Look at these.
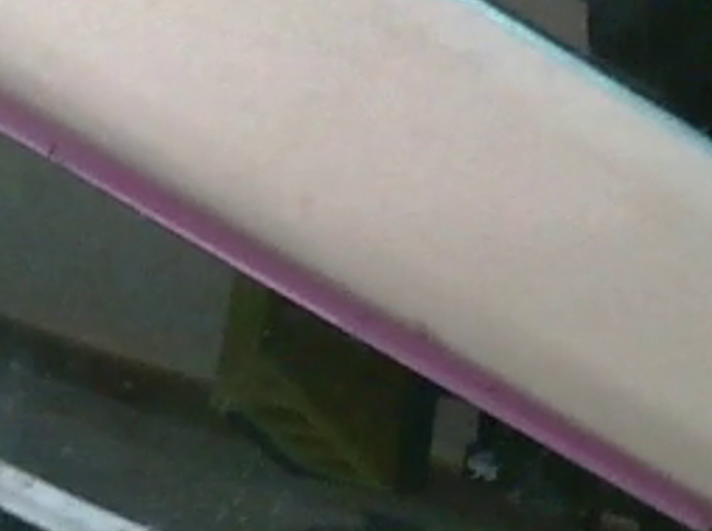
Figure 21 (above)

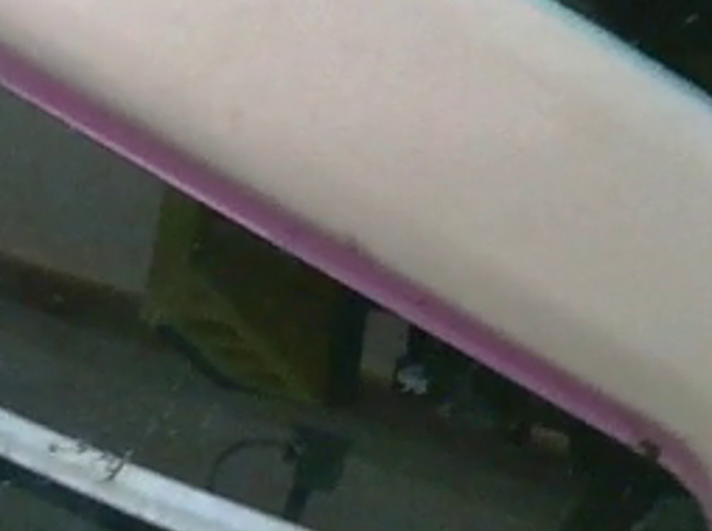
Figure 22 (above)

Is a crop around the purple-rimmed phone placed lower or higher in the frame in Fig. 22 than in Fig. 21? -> higher
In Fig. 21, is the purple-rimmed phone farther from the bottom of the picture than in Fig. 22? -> no
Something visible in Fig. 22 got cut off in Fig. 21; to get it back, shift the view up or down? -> down
